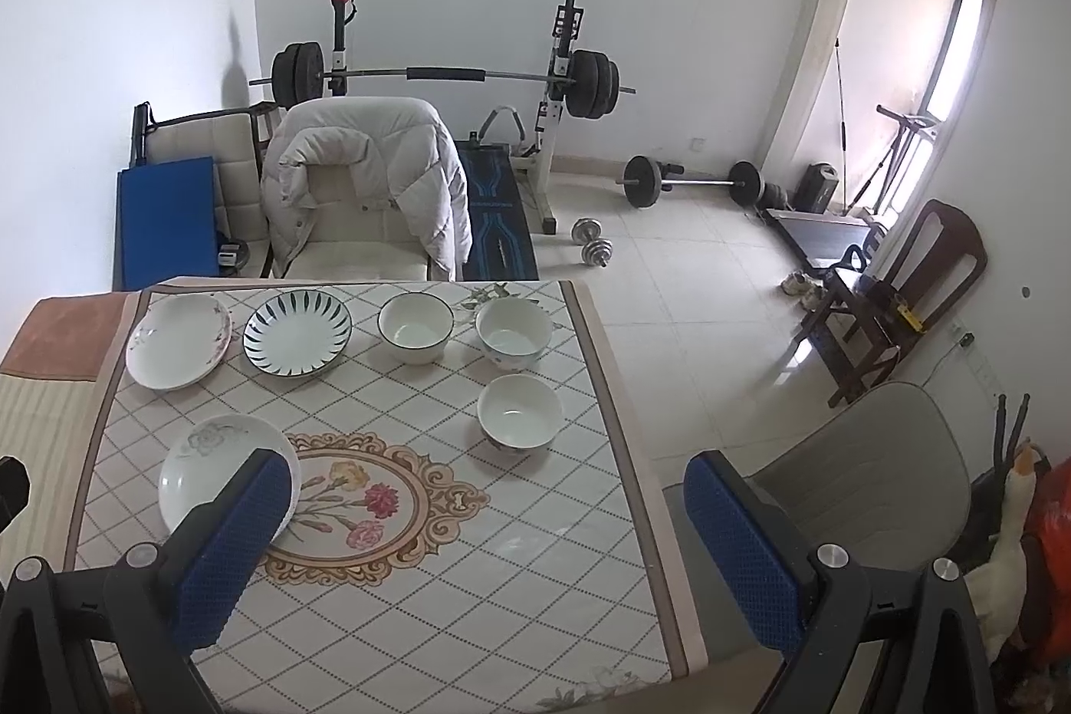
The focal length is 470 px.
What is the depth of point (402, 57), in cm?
197.0
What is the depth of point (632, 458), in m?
0.607
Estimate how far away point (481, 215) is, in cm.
187.6
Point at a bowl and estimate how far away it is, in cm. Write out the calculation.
Location: (415, 320)
Edges: (379, 329), (452, 329)
Apparent size = 452 - 379 = 73 px
Actual size ≈ 11.0 cm
Depth = focal length · actual size / apparent size = 470 · 11.0 / 73 = 70.8 cm
